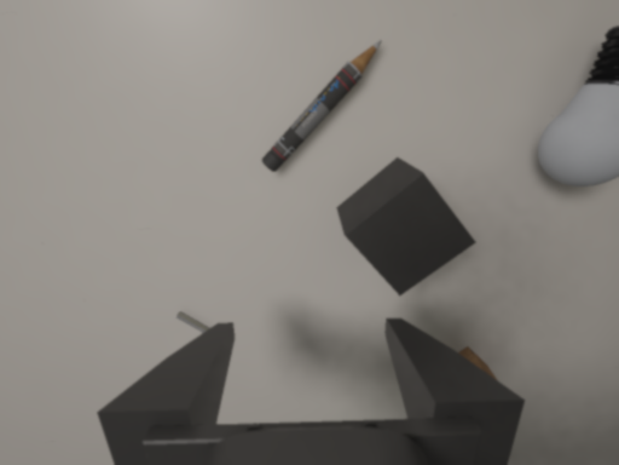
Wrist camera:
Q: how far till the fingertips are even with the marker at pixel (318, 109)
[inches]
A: 2.0 in
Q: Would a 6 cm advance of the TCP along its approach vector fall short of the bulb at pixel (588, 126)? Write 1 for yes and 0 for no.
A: 0
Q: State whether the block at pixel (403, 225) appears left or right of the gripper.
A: Right
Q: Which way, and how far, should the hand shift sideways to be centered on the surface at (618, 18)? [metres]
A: Right 0.164 m
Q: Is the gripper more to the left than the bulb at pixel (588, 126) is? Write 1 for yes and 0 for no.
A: 1
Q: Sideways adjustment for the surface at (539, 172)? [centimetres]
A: Right 14.3 cm
